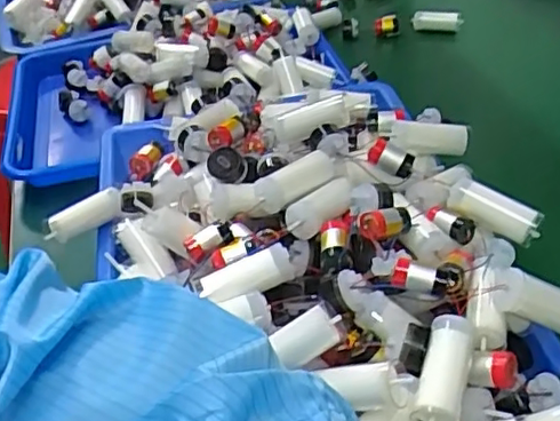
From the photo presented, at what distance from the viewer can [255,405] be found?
0.789ft

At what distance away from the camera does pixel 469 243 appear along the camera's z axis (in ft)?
1.290

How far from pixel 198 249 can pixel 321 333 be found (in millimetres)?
94

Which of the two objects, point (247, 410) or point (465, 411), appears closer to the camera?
point (247, 410)

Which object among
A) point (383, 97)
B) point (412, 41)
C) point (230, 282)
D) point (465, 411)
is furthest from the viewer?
point (412, 41)

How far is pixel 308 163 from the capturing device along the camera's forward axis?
40.3cm

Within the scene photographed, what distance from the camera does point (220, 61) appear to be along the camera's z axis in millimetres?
682

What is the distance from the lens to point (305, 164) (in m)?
0.402

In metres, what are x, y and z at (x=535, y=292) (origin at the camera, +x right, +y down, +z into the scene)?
(0.123, 0.039, 0.331)

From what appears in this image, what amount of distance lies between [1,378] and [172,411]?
79 millimetres

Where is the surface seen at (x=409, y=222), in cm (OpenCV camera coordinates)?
(7.3, 0.7, 38.7)

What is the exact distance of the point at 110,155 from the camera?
1.876 feet

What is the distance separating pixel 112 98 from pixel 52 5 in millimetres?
288

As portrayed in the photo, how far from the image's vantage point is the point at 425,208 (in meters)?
0.409

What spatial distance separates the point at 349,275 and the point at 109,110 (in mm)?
425

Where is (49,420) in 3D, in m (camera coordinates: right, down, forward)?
(-0.089, 0.081, 0.267)

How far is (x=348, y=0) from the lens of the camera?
0.932m

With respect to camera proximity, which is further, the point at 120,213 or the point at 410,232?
the point at 120,213

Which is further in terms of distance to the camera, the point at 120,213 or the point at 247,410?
the point at 120,213

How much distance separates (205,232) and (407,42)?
55.1cm

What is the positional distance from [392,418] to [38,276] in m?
0.173

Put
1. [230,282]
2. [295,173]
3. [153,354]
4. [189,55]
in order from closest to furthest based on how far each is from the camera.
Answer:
1. [153,354]
2. [230,282]
3. [295,173]
4. [189,55]

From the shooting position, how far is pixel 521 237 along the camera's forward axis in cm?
38.9
